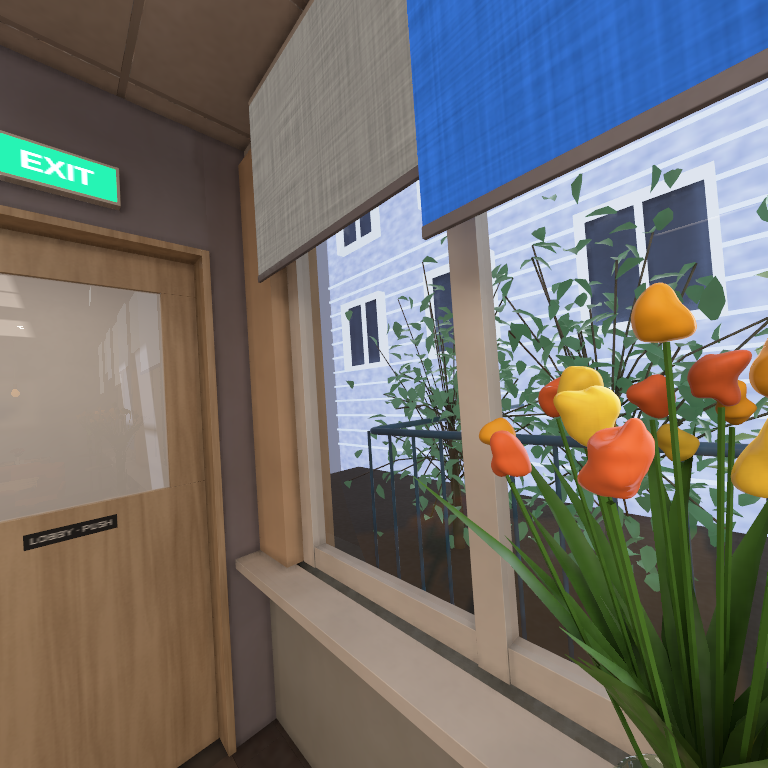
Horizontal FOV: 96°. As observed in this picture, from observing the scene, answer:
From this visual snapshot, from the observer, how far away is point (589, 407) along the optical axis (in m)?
0.210

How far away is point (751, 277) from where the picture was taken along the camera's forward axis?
2.881 meters

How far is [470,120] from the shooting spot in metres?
0.594

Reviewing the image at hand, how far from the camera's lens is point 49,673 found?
1.119 m

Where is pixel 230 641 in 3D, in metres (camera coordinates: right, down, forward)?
(-0.640, 1.074, 1.421)

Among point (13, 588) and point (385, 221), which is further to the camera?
point (385, 221)

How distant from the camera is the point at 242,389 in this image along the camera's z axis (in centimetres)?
152.2

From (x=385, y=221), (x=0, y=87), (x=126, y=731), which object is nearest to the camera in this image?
(x=0, y=87)

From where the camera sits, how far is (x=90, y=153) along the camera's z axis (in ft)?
3.962

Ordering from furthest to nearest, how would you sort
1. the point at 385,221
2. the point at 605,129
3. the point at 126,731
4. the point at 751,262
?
the point at 385,221 > the point at 751,262 > the point at 126,731 > the point at 605,129

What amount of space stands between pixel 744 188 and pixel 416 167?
12.778ft

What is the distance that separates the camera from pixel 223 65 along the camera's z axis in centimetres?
118.4

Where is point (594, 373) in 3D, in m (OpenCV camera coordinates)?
(0.164, -0.008, 0.265)

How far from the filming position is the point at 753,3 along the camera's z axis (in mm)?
353

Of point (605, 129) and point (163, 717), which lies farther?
point (163, 717)

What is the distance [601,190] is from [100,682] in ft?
16.850

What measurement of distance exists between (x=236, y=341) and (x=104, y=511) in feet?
2.613

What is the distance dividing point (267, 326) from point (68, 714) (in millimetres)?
1490

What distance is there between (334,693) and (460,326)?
1.322 meters

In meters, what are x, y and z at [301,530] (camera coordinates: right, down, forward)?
(-0.340, 0.604, 1.403)

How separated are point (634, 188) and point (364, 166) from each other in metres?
3.931

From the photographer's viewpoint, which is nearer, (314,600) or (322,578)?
(314,600)

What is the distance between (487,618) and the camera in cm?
79.1
